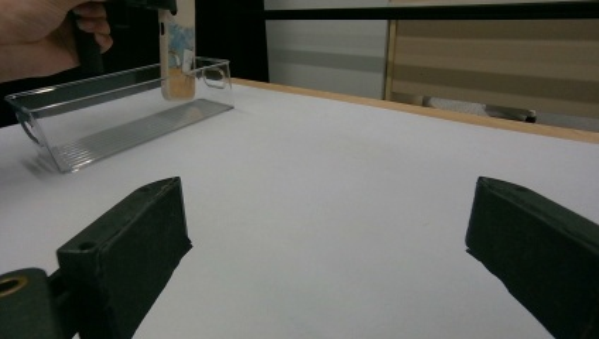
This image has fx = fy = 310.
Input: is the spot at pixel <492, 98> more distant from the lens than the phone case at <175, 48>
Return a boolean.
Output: True
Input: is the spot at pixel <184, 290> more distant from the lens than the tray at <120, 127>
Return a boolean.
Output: False
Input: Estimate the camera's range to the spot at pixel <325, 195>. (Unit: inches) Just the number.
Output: 10.7
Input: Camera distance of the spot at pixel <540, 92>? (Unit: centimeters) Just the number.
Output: 117.9
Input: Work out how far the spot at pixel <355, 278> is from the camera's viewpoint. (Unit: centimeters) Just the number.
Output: 19.3
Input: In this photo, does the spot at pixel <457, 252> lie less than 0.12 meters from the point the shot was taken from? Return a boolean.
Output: False
